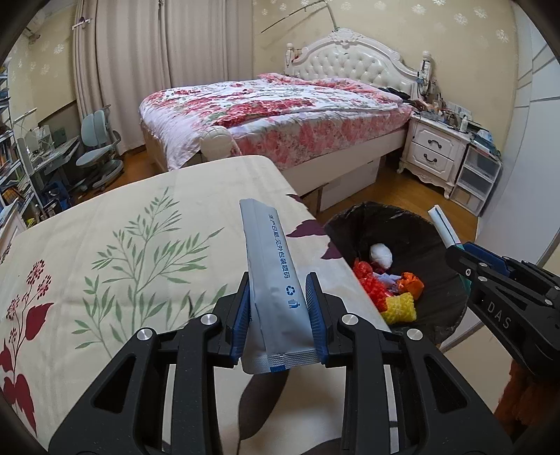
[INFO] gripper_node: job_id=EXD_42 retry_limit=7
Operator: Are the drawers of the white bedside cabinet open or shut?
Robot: The drawers of the white bedside cabinet are shut.
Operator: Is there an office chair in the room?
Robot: Yes, there is an office chair at the left by the desk.
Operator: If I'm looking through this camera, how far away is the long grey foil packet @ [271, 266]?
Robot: 10.5cm.
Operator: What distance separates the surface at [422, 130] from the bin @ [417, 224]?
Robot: 148.4cm.
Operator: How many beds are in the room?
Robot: One bed
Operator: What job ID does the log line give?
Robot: The job ID is EXD_42.
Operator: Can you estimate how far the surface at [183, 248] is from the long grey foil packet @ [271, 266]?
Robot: 14.4cm.
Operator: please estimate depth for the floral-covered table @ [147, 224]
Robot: 23.8cm.
